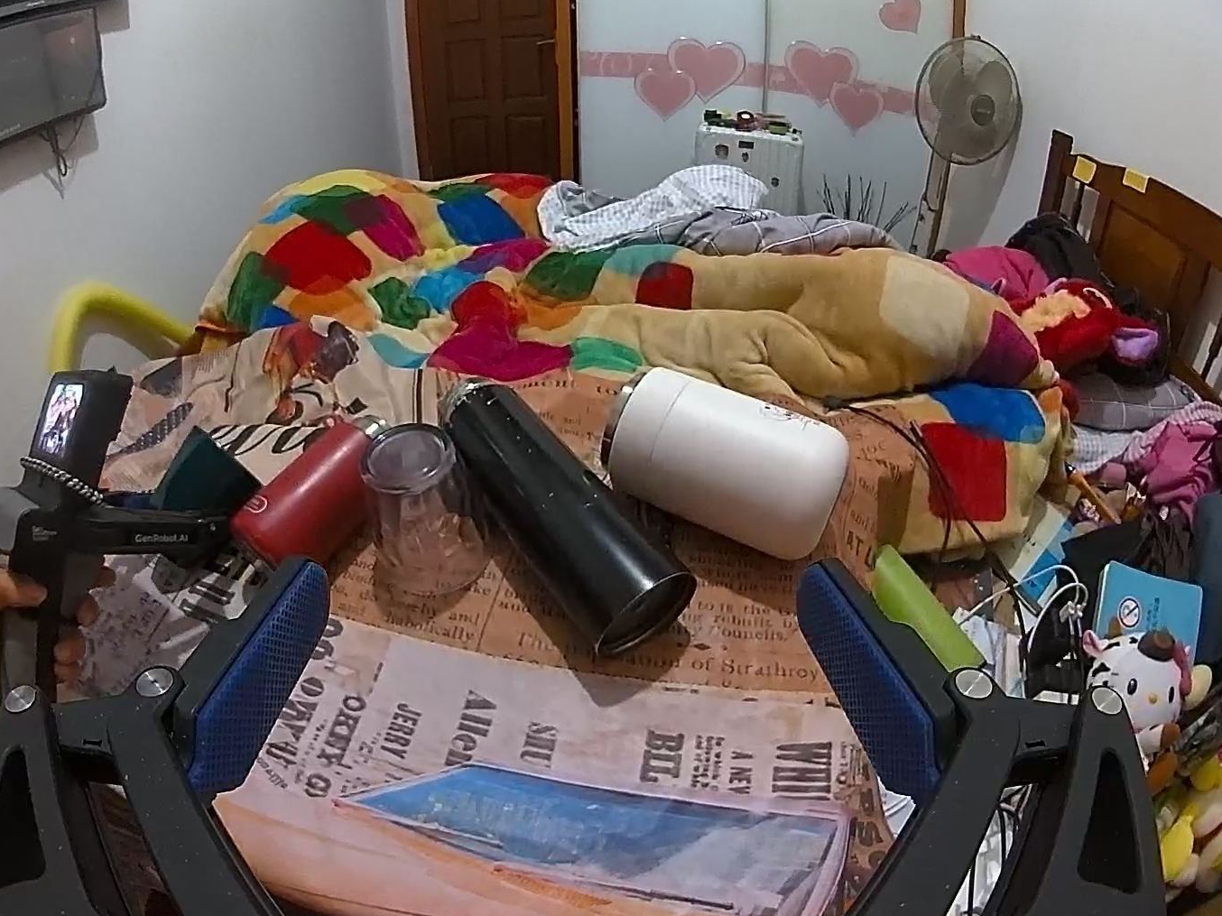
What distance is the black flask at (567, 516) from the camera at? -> Close to 28.2 cm.
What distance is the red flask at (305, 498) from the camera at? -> Close to 30.7 cm.
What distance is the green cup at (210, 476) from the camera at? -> Close to 32.1 cm.
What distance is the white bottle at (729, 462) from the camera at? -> Close to 29.2 cm.
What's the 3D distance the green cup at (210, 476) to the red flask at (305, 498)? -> About 8.4 cm.
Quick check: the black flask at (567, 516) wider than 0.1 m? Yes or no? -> no
